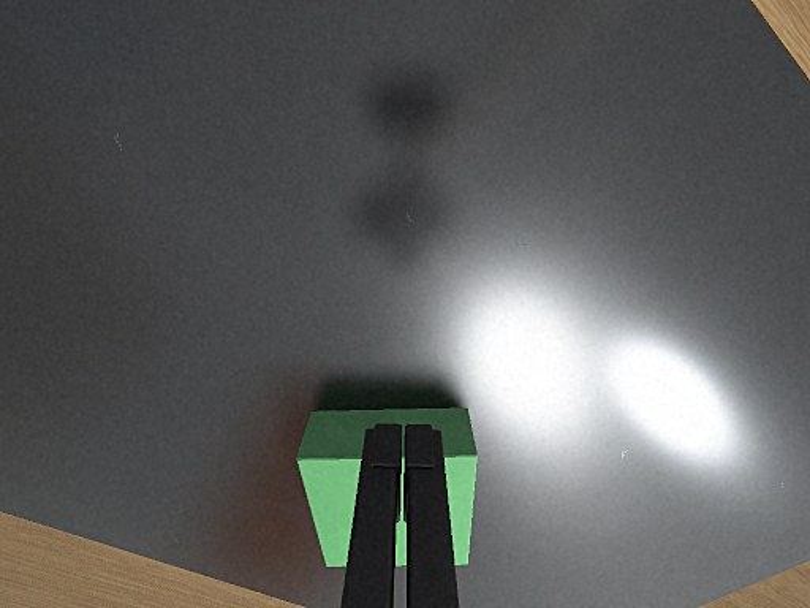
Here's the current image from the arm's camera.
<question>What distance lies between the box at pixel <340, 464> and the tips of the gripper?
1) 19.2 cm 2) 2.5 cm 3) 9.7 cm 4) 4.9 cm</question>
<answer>3</answer>
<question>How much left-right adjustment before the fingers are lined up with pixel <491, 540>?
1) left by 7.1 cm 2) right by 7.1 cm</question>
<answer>2</answer>
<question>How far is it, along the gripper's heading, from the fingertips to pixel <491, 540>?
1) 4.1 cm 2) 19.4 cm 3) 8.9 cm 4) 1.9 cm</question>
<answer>3</answer>
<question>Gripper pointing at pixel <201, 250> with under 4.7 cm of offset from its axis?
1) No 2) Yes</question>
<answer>1</answer>
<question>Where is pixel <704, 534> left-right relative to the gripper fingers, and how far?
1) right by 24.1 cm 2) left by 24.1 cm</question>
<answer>1</answer>
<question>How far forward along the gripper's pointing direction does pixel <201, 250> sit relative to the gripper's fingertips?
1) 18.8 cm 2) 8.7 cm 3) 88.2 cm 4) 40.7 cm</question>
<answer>2</answer>
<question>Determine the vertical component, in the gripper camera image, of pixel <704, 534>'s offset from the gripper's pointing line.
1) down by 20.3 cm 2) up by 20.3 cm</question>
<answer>1</answer>
